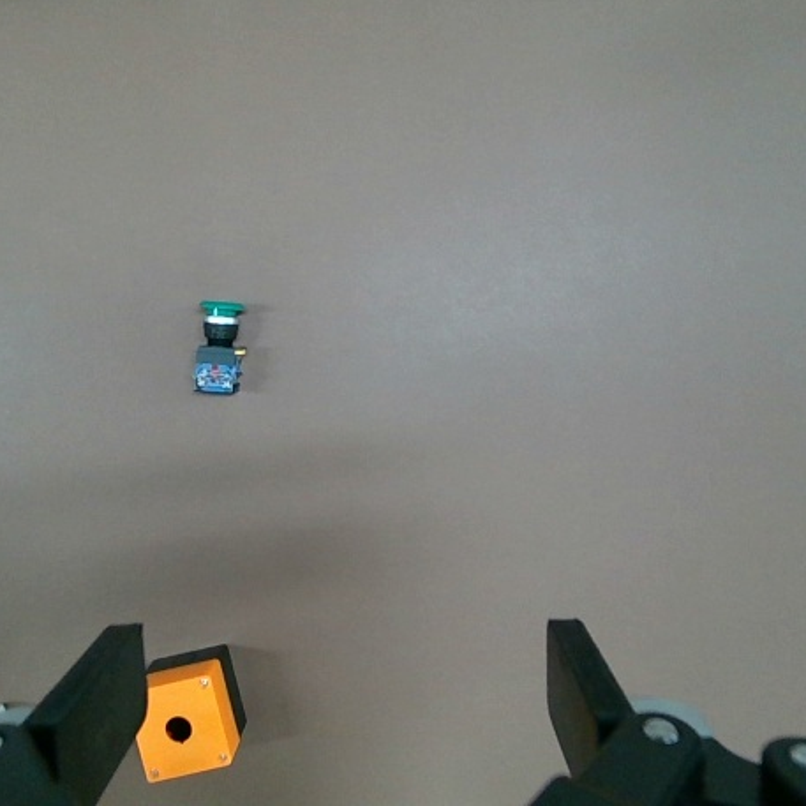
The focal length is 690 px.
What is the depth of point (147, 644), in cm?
61.8
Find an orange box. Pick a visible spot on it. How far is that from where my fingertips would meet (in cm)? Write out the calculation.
Where the fingertips would meet: pixel (347, 634), depth ~ 16.4 cm
Orange box: pixel (194, 725), depth ~ 55.6 cm
Forward = object depth - fingertip depth = 55.6 - 16.4 = 39.2 cm
Right of the fingertips ~ -15.1 cm
Down from the fingertips ~ 22.0 cm
Distance = sqrt(forward**2 + right**2 + down**2) = sqrt(39.2**2 + (-15.1)**2 + 22.0**2) = 47.4 cm
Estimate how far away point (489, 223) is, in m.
0.60
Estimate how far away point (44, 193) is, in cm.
59.8
